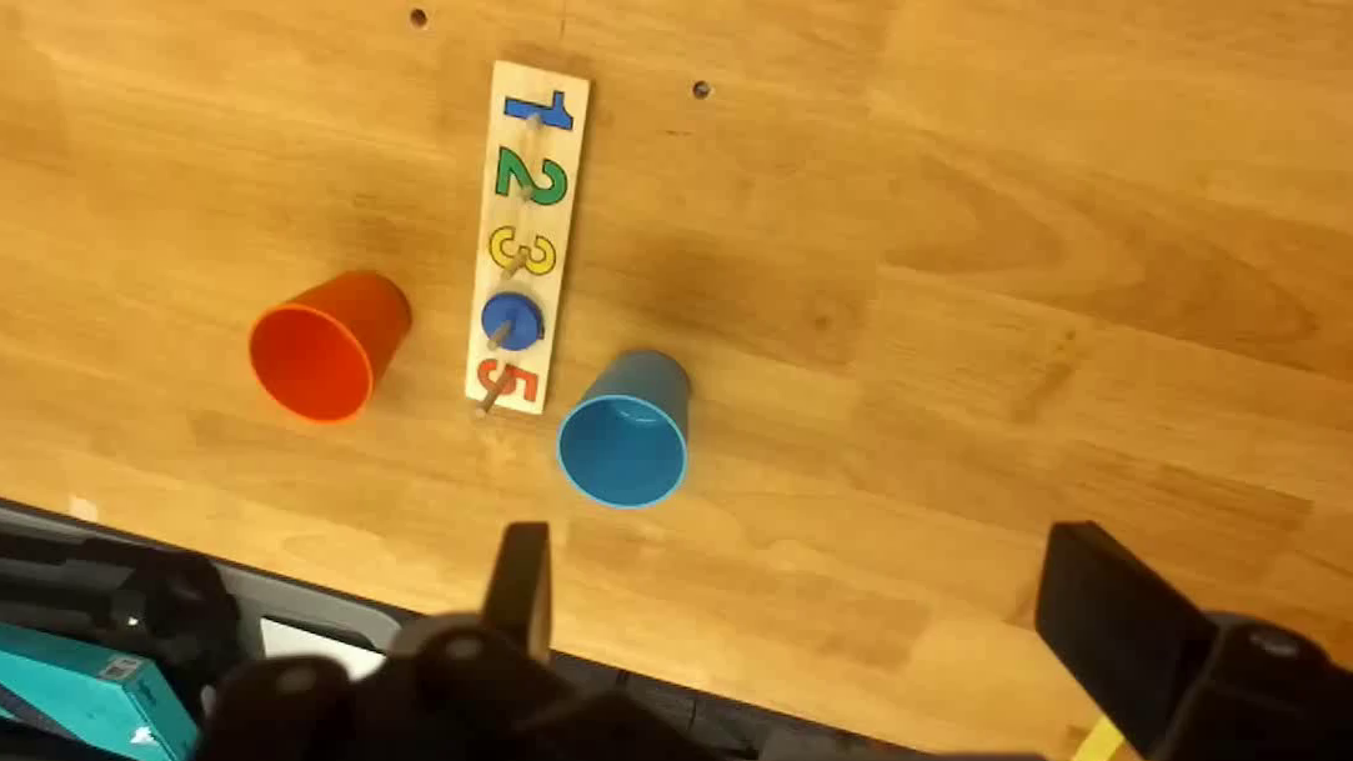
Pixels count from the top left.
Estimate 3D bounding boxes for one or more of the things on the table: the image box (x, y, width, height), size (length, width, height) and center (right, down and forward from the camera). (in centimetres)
- orange cup: [249, 271, 162, 151], [8.1, 7.5, 8.4], [-21.1, -2.9, 56.9] cm
- blue cup: [557, 351, 133, 158], [8.0, 7.7, 8.5], [-2.6, 2.4, 56.5] cm

